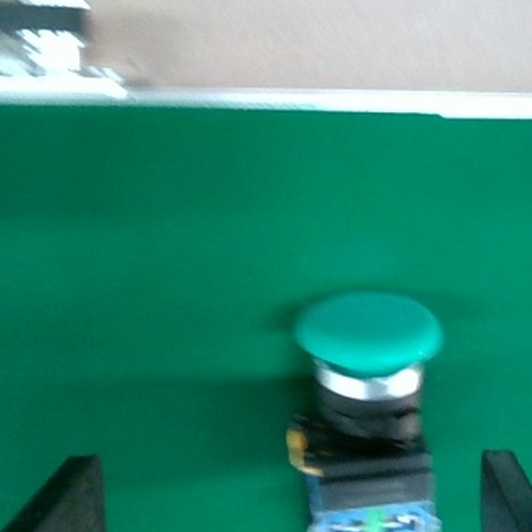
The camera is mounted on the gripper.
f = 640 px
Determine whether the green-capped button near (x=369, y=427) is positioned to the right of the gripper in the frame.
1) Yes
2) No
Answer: 1
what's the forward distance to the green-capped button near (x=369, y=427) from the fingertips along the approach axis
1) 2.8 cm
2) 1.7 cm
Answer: 1
